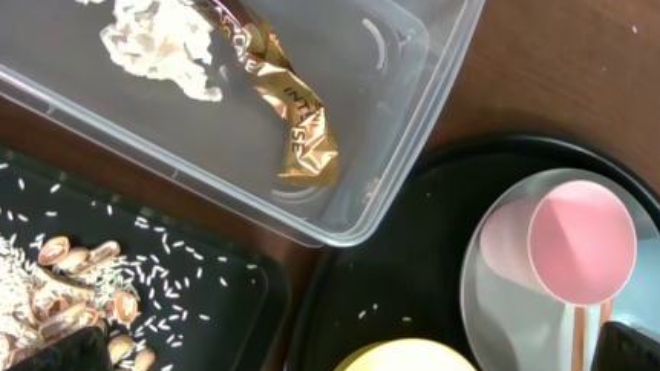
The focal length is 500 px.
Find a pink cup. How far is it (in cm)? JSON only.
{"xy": [558, 244], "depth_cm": 32.0}
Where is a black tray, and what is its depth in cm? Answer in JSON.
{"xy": [221, 356], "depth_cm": 32.6}
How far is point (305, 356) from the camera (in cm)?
33.4
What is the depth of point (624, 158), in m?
0.432
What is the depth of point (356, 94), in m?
0.368
